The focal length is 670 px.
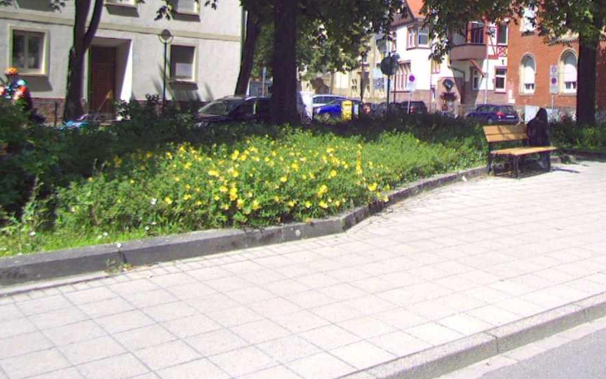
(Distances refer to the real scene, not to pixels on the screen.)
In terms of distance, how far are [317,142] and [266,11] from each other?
7.38m

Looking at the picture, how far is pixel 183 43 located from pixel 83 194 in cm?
2543

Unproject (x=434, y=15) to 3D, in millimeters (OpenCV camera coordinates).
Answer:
(3850, -4911, 19196)

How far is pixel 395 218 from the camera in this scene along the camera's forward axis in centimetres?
733

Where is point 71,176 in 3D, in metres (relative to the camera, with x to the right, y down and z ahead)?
(-2.36, -0.15, 7.13)

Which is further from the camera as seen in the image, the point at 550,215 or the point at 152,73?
the point at 152,73

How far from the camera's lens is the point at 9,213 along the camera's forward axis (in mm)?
6762

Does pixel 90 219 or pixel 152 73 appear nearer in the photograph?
pixel 90 219

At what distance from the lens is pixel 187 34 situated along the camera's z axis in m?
30.3

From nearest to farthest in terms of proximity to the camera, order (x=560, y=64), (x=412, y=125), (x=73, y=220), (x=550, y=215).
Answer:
1. (x=73, y=220)
2. (x=550, y=215)
3. (x=412, y=125)
4. (x=560, y=64)

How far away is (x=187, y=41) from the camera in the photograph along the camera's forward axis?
3038 cm

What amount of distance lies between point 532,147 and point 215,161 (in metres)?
6.24

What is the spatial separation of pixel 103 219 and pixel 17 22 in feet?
73.4

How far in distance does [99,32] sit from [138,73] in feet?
7.65

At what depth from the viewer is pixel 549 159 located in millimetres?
13606

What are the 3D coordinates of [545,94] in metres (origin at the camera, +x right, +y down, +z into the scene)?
(15.59, -5.83, 41.94)

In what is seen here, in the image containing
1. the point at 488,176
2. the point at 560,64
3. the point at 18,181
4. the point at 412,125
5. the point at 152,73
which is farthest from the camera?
the point at 560,64

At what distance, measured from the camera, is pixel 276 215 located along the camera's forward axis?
6.51 meters

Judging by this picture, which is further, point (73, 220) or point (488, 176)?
point (488, 176)

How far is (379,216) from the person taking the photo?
24.0 feet

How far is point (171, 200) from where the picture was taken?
598 cm

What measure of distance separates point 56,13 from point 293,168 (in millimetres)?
22585

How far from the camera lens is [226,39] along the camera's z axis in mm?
31434
